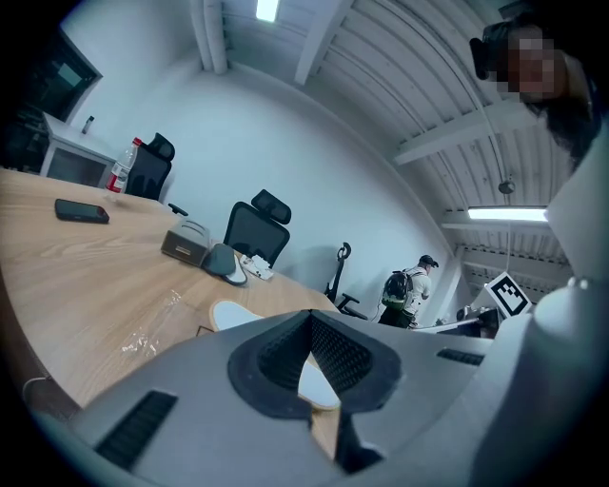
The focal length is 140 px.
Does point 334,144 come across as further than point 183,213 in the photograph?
Yes

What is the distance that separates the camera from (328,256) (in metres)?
1.78

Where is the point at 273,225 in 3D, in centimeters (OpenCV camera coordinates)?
(-27.9, -13.0, 118.0)

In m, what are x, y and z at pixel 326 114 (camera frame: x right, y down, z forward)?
(0.265, -1.700, 1.548)

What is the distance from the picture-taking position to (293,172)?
5.077ft

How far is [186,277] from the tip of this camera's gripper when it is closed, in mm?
353

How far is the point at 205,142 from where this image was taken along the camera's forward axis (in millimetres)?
1233

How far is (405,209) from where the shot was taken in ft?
6.74

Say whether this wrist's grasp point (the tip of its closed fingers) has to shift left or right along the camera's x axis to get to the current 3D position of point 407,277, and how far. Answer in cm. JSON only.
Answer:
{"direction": "right", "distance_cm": 116.4}

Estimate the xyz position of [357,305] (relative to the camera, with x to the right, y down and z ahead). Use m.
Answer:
(0.754, 0.967, 1.989)

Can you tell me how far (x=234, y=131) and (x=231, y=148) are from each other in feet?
0.75

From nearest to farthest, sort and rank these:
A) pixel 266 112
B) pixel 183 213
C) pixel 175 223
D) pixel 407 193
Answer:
1. pixel 175 223
2. pixel 183 213
3. pixel 266 112
4. pixel 407 193

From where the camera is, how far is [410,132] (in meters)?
1.47

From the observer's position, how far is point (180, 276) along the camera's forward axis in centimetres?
27.2

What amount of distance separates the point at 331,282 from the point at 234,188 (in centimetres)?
161.0

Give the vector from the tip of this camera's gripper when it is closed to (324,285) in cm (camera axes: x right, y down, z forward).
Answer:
(22.5, 52.3, 170.0)

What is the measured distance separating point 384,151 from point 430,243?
1.99 metres

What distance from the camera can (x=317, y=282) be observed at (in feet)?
5.83

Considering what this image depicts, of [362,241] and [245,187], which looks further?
[362,241]

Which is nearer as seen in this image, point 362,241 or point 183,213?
point 183,213

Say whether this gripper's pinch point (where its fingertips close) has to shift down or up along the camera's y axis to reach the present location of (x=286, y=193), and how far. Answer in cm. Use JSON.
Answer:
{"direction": "up", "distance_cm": 59.2}

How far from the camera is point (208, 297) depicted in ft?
0.92

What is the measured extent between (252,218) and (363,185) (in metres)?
1.52

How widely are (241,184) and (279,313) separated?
4.777 feet

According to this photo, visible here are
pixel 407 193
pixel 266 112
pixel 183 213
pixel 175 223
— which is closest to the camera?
pixel 175 223

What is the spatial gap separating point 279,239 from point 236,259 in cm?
67.5

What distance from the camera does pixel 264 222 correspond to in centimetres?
111.8
